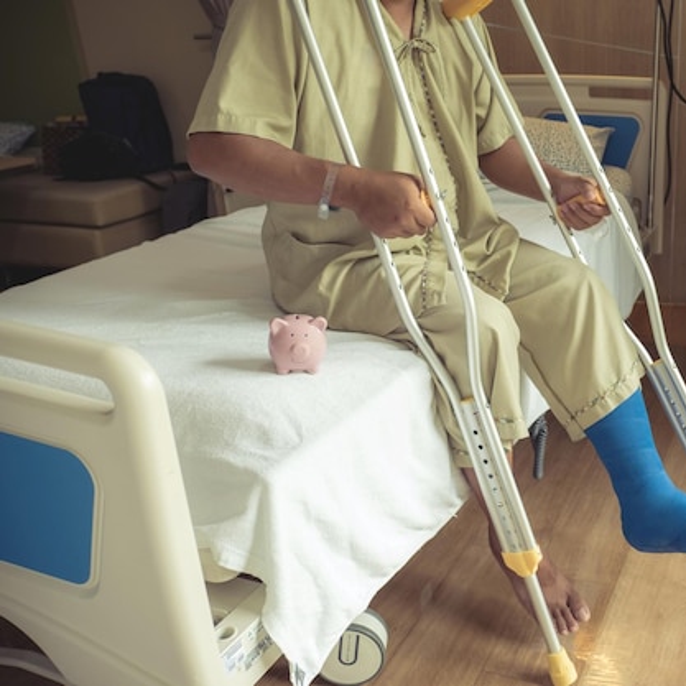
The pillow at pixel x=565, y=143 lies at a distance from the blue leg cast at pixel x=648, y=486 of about 1.5 metres.
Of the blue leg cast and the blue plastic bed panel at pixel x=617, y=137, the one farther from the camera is the blue plastic bed panel.
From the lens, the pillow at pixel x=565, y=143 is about 3.8 metres away.
